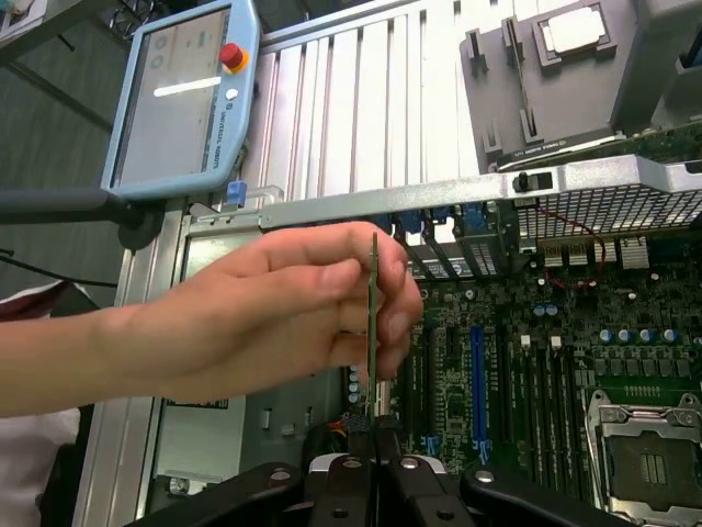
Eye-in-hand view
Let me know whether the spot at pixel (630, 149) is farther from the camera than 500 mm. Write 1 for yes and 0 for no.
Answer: 0
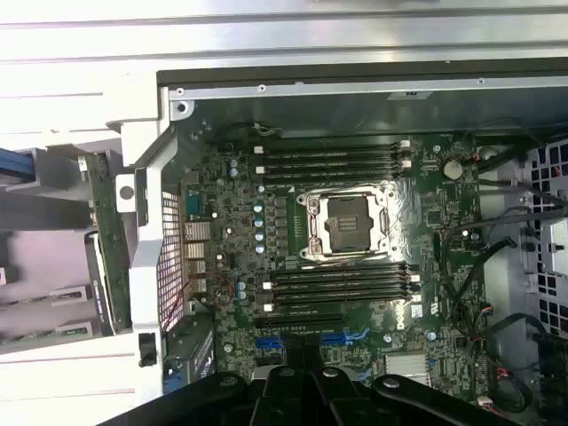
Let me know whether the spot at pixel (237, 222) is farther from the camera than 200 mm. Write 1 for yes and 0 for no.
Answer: 1
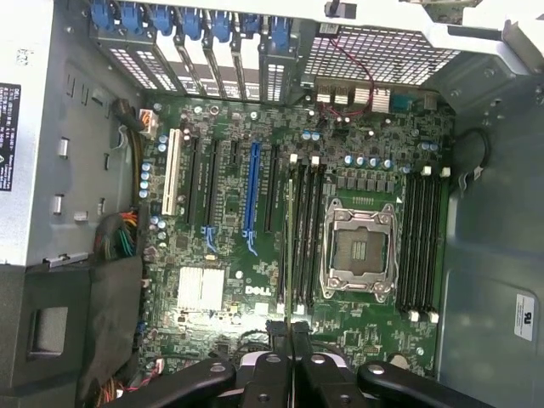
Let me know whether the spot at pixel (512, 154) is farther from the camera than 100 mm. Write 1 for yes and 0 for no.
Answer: 1
